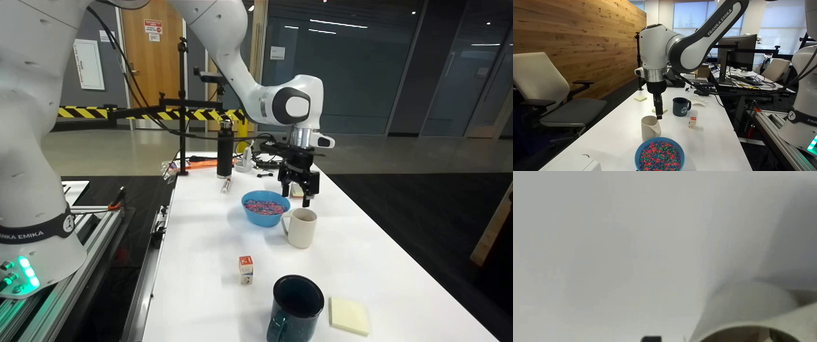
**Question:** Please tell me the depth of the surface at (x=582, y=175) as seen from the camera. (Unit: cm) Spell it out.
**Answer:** Thirty-two centimetres

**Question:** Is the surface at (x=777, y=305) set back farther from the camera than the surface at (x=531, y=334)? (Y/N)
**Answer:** N

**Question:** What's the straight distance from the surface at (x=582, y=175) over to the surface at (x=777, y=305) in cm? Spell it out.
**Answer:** Seventeen centimetres

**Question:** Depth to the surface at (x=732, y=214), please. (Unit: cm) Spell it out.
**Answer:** Thirty centimetres

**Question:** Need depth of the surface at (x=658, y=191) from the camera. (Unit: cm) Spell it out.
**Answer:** Thirty-one centimetres

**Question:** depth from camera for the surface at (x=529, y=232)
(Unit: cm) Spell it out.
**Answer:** Thirty-three centimetres

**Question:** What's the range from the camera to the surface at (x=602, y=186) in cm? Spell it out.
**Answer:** Thirty-one centimetres

